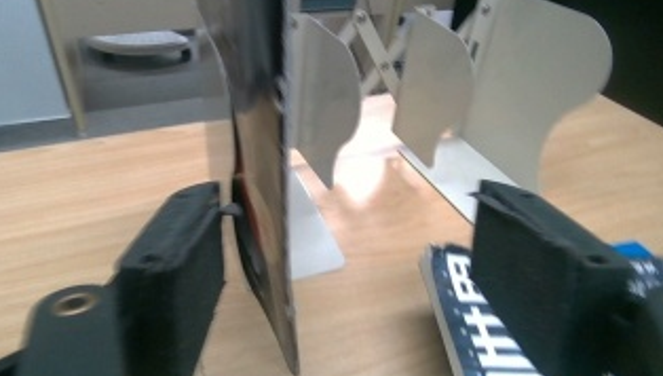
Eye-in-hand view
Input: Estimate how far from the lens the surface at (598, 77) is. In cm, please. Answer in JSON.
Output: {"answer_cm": 39}
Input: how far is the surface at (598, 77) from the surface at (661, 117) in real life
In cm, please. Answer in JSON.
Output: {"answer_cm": 119}
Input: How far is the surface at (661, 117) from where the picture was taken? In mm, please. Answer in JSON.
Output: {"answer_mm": 1336}
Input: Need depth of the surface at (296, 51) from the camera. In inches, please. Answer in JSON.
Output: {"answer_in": 16}
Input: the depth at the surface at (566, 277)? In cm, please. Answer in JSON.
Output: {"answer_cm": 7}
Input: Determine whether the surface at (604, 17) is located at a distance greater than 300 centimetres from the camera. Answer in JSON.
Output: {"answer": false}
